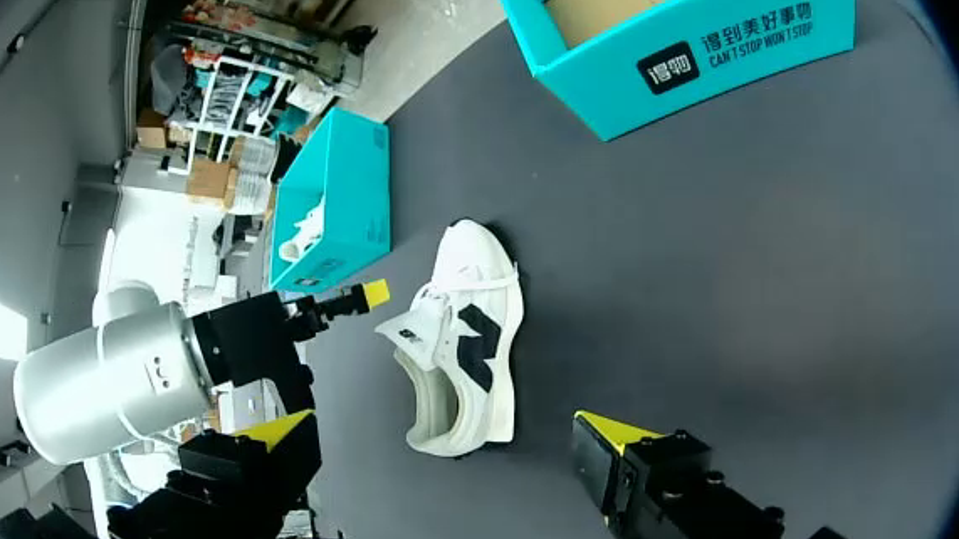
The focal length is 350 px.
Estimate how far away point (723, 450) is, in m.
0.221
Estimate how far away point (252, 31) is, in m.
2.161
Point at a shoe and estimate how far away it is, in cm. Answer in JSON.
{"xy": [459, 328], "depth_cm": 38.7}
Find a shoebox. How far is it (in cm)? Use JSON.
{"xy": [340, 170], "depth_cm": 60.3}
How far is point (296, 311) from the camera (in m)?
0.268
